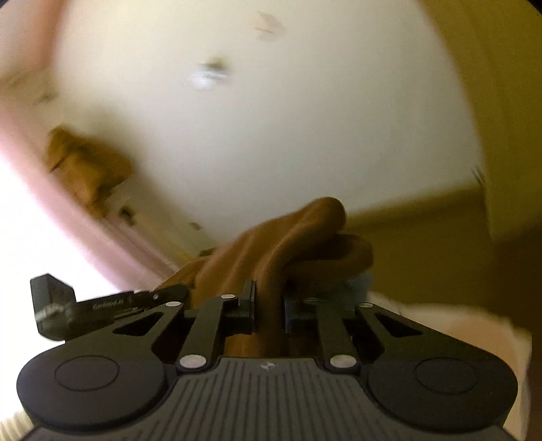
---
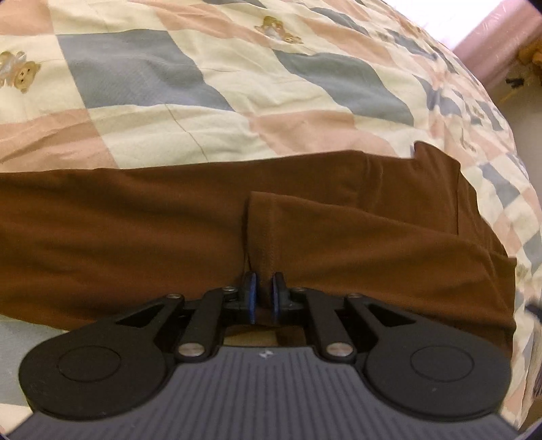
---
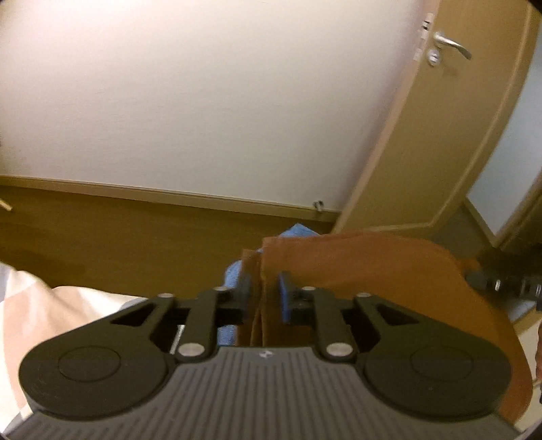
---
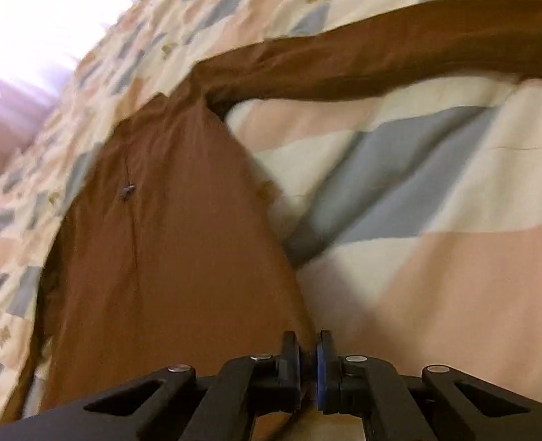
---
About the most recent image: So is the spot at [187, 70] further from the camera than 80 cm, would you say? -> nope
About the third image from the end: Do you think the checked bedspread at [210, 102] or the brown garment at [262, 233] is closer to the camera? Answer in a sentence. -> Between the checked bedspread at [210, 102] and the brown garment at [262, 233], the lens is nearest to the brown garment.
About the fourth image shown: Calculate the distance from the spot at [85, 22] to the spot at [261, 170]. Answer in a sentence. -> Measured point to point, the spot at [85, 22] and the spot at [261, 170] are 174.6 cm apart.
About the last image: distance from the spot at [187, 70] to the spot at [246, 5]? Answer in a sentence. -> From the spot at [187, 70] to the spot at [246, 5] it is 13.6 cm.
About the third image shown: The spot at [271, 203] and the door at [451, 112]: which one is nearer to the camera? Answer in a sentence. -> Of the spot at [271, 203] and the door at [451, 112], the lower depth value goes to the door at [451, 112].
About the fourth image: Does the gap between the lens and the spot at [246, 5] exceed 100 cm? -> nope
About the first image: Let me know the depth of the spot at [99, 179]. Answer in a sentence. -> The distance between the lens and the spot at [99, 179] is 128.8 cm.
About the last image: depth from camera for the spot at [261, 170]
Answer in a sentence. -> Measured from the camera, the spot at [261, 170] is 32.1 cm away.
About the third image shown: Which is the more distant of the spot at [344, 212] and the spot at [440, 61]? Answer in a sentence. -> Between the spot at [344, 212] and the spot at [440, 61], the more distant from the lens is the spot at [344, 212].
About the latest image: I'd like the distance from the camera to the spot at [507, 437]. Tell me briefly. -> The scene depth at the spot at [507, 437] is 4.9 cm.
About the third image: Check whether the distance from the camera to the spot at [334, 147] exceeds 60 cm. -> yep
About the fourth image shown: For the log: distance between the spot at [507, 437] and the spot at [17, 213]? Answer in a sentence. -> The distance from the spot at [507, 437] to the spot at [17, 213] is 119.5 cm.
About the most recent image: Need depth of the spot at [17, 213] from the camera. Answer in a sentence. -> From where the picture was taken, the spot at [17, 213] is about 93.6 cm away.
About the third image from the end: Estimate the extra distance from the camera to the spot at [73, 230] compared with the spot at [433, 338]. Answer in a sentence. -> The additional distance from the camera to the spot at [73, 230], beyond the spot at [433, 338], is 7.5 cm.
